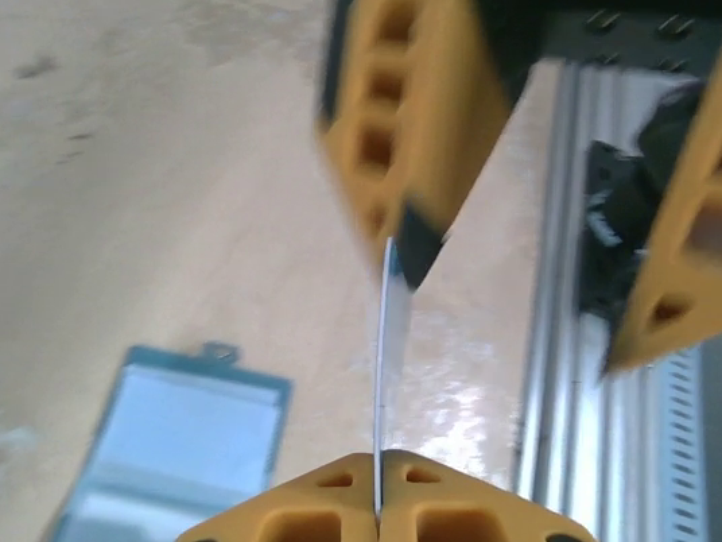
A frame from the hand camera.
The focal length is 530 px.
Operator: I'm checking: pixel <505, 305> further than 10 in from the camera? Yes or no?
Robot: Yes.
Operator: Is pixel <255, 271> or is pixel <138, 387> the farther one from the camera?
Robot: pixel <255, 271>
Operator: Length of the straight line joining pixel <299, 41> and pixel <505, 305> in inches?
Robot: 12.2
Operator: What's nearer the camera in this picture, pixel <299, 41> or pixel <443, 279>?
Robot: pixel <443, 279>
Operator: Looking at this photo, is pixel <441, 537> farther from the camera than pixel <85, 511>? Yes or no?
Robot: No.
Operator: how far apart pixel <85, 511> and pixel <443, 279>
[inches]
Robot: 11.1
